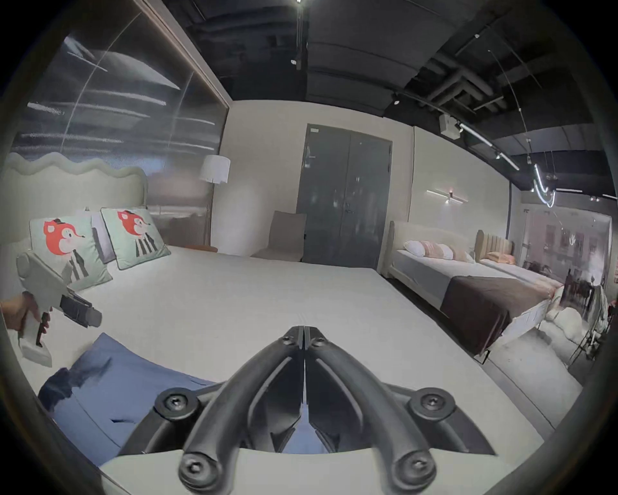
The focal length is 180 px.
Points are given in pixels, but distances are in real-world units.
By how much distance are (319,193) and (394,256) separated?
4.933 ft

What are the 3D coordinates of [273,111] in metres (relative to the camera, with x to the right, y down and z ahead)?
(-0.583, -2.224, 2.405)

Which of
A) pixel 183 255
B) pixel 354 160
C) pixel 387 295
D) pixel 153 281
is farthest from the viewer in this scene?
pixel 354 160

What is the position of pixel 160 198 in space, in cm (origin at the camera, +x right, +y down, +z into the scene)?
(-152.6, -50.9, 142.8)

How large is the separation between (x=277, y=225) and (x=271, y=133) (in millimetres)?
1657

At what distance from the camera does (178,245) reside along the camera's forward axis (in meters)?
1.88

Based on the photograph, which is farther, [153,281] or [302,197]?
[302,197]

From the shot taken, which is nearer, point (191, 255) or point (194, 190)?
point (191, 255)

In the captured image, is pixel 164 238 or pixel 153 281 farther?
pixel 164 238

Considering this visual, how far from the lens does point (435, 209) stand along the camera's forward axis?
277.2cm

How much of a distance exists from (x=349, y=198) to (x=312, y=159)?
0.83 m

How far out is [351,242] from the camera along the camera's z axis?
2.87 m

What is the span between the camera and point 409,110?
2.46m

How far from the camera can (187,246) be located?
1.98m

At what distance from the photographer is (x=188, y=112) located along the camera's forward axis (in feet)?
4.81

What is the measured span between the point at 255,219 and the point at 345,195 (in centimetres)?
142.6

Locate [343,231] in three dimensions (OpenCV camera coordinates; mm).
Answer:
(542, -268, 2825)

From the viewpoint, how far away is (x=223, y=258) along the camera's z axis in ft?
3.66

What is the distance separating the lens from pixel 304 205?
271.3 centimetres

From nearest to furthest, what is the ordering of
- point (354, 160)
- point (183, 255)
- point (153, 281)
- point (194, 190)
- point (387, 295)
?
point (153, 281), point (387, 295), point (183, 255), point (194, 190), point (354, 160)

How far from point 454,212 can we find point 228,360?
4005mm

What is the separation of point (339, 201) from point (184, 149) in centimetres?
227.7

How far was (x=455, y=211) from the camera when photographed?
9.160 feet
